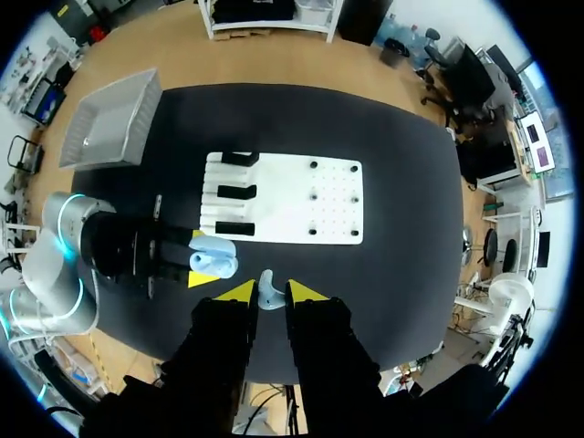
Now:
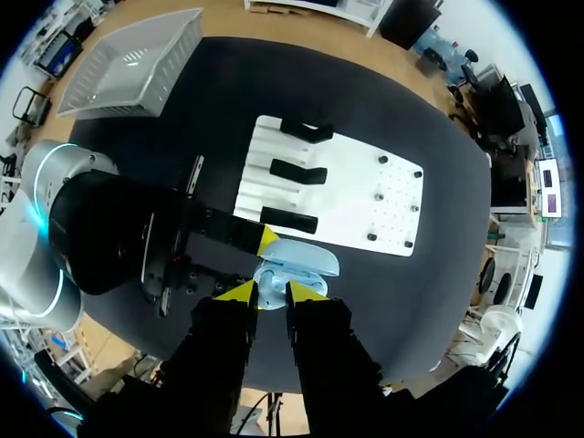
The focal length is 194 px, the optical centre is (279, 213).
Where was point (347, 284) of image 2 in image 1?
[300, 275]
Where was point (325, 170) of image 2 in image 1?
[255, 186]
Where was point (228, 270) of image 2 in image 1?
hidden
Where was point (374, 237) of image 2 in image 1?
[315, 232]
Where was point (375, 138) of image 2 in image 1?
[308, 147]
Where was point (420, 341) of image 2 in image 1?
[403, 325]
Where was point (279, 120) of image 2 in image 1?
[221, 154]
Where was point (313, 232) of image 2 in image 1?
[252, 234]
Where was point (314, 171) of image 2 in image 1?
[249, 188]
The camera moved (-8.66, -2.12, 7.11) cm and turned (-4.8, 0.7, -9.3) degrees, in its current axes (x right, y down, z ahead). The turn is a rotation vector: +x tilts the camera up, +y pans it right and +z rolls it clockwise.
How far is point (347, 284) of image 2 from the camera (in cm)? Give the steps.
Match in image 1: (300, 275)
Lens distortion: too large to triangulate
Estimated depth ~ 26.8 cm
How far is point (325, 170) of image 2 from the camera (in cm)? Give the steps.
Match in image 1: (255, 186)
Lens distortion: small
With the camera's turn undone = (255, 186) rotated by (4.8, -0.7, 9.3) degrees = (258, 165)
Parallax in x = 258 - 325 = -67 px
Pixels from centre = 258 - 279 = -21 px
Depth = (focal length * move right - pixels from centre * move ahead) / parallax = (194 * (-8.66) - (-21) * 7.11) / (-67) = (-1680.04 - (-149.31)) / (-67) = -1530.73 / (-67) = 22.8 cm
